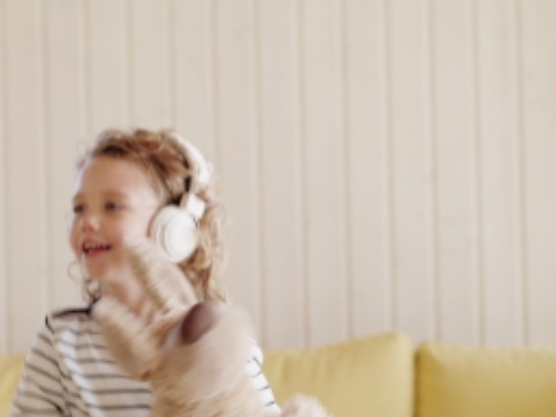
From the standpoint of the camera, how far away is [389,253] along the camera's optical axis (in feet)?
11.5

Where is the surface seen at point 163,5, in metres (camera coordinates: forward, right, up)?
(3.56, -0.31, 0.55)

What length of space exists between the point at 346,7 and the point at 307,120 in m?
0.32

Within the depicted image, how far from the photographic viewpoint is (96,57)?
3.54 meters

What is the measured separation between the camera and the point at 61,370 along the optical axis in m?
1.63

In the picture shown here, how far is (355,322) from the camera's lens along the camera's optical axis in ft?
11.5

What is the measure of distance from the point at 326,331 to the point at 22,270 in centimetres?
84

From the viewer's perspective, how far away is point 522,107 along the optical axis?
357cm

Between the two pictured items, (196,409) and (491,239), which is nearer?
(196,409)

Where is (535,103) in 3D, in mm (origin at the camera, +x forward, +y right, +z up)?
(3568, 680, 278)

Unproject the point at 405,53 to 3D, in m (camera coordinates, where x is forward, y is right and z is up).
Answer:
(3.56, 0.34, 0.42)

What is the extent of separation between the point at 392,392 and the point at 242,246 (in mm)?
714

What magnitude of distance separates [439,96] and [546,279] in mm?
560

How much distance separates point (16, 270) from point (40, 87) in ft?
1.66

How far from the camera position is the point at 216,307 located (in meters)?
1.26

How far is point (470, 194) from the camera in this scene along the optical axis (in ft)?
11.6

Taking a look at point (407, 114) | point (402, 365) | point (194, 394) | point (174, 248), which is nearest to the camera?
point (194, 394)

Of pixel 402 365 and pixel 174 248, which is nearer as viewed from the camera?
pixel 174 248

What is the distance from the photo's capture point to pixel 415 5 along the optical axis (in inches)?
141

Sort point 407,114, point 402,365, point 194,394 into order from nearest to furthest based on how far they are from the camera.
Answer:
point 194,394, point 402,365, point 407,114

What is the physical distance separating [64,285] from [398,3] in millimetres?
1180

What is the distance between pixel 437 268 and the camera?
3511 mm

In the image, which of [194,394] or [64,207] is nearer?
[194,394]
